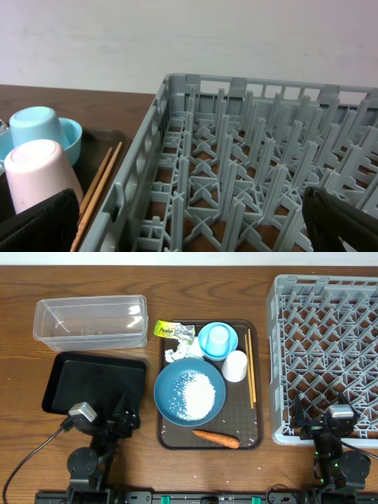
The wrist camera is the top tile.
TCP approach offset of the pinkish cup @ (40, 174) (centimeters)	12
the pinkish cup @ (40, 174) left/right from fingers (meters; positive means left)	0.15
